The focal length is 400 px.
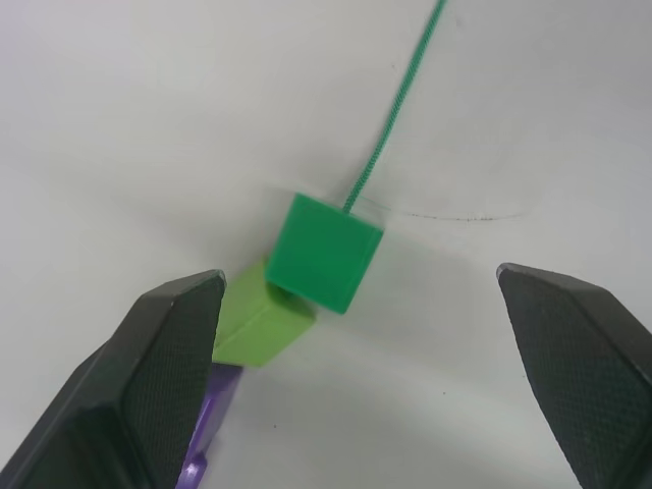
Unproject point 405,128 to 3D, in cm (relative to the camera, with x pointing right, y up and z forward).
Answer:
(2.8, 4.1, 14.2)

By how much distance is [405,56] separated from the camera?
0.139 metres

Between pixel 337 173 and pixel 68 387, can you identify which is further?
pixel 337 173

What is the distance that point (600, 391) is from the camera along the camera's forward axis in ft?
0.209

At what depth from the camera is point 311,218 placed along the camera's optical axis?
0.407ft

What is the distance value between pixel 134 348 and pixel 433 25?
0.446ft

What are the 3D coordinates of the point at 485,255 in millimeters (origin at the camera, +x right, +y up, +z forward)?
(56, -4, 140)

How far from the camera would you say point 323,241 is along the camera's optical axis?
0.407ft

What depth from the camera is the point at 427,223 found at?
143 mm

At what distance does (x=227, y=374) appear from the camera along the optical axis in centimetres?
14.9

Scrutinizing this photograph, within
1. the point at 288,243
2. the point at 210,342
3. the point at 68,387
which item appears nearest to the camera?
the point at 68,387

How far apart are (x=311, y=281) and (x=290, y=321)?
0.019m

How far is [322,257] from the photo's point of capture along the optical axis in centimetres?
12.4

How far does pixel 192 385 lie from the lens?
0.254 ft

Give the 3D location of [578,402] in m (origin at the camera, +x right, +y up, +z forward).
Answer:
(0.044, -0.028, 0.069)

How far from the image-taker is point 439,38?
137 millimetres

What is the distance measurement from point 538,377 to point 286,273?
74 millimetres

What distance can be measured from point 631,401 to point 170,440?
73 mm

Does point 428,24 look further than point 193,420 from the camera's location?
Yes

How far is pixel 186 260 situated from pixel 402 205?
0.283 ft

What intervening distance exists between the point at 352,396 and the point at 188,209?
0.313 feet

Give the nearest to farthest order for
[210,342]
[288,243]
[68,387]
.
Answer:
[68,387] < [210,342] < [288,243]

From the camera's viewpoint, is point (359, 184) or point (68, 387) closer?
point (68, 387)
